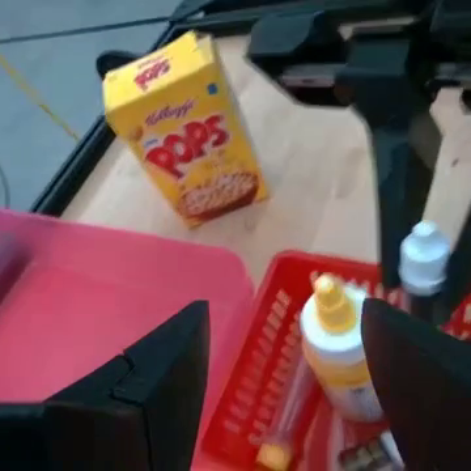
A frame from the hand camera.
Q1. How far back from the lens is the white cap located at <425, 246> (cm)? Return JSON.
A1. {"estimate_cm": 13.5}

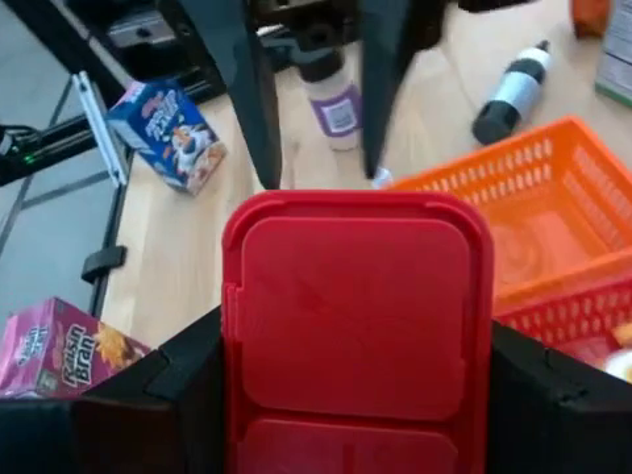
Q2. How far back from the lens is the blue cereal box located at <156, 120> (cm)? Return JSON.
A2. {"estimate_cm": 43.4}

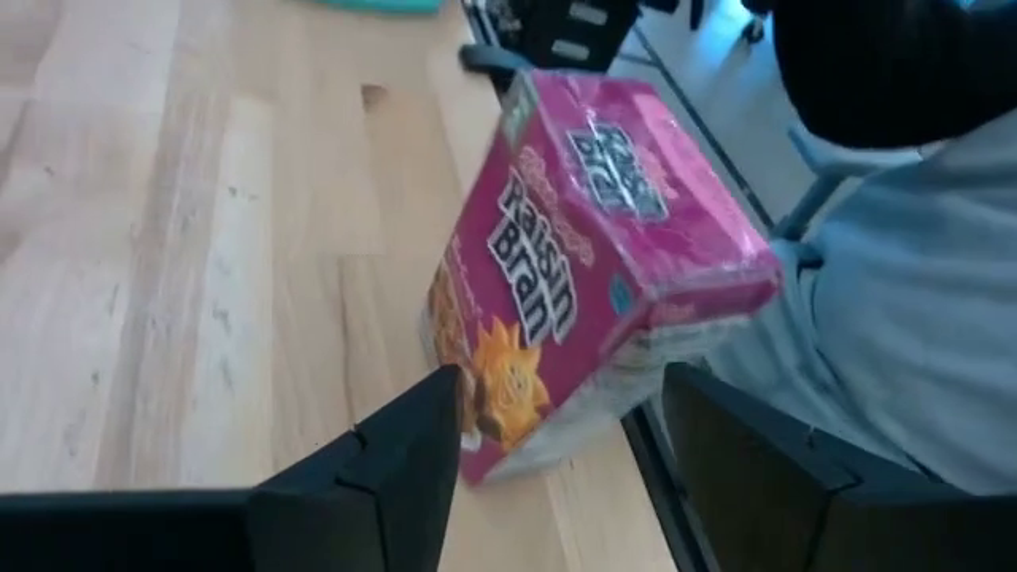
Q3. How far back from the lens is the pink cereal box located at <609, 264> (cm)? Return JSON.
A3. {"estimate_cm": 10.2}

